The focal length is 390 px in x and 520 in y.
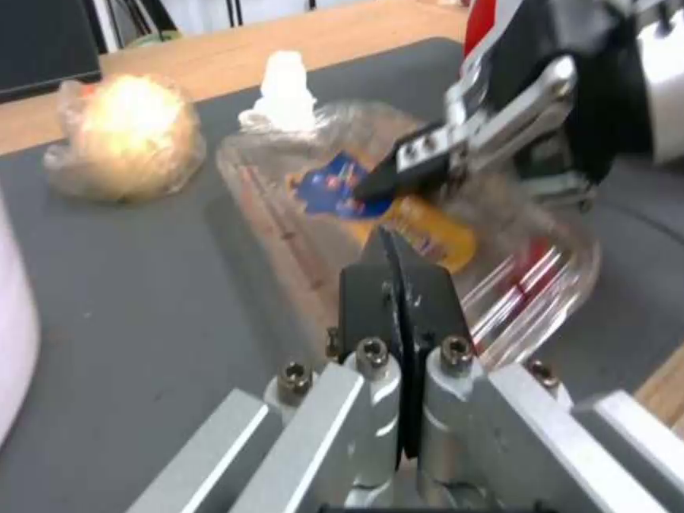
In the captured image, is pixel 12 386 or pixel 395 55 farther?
pixel 395 55

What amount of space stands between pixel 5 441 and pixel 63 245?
11.2 cm

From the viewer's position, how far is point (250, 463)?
77mm

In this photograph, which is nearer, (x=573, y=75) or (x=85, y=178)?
(x=573, y=75)

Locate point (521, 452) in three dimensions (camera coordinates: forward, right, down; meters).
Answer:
(0.071, 0.034, 0.028)

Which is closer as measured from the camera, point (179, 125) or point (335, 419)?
point (335, 419)

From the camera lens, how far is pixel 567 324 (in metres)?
0.180

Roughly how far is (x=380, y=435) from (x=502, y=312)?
0.112 m

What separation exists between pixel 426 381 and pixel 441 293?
0.089 feet

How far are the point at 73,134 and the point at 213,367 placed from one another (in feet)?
0.522

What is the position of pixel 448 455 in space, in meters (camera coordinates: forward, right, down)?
(0.093, 0.026, 0.036)

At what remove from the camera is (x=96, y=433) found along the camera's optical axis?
0.159m

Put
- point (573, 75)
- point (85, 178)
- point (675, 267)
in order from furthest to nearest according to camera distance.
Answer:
point (85, 178), point (675, 267), point (573, 75)

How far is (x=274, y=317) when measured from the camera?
0.644 ft

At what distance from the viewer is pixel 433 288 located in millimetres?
116

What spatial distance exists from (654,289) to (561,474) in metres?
0.174

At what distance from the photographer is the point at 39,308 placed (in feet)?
0.678

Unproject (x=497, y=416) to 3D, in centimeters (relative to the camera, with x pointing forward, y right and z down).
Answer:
(7.7, 3.2, 2.4)

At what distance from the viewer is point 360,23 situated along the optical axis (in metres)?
0.611

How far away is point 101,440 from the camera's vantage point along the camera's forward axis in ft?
0.514

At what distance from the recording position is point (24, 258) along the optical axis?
23.5cm

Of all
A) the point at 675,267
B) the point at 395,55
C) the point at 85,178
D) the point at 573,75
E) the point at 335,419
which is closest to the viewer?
the point at 335,419

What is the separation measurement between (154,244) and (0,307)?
9.1 centimetres
